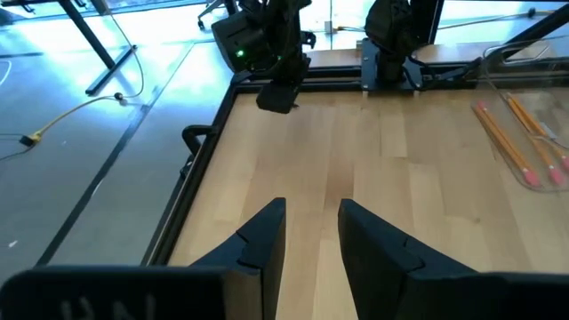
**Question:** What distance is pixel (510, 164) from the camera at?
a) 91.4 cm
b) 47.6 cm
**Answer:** b)

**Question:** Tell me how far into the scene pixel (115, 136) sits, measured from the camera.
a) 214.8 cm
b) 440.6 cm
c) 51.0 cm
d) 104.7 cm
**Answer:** a)

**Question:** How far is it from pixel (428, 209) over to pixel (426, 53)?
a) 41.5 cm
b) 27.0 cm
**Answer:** a)

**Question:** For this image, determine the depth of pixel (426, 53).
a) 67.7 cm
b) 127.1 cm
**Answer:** a)

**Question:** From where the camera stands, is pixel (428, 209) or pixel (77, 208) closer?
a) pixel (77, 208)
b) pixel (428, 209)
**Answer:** b)

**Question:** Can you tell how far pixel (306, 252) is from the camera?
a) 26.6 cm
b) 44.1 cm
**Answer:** b)

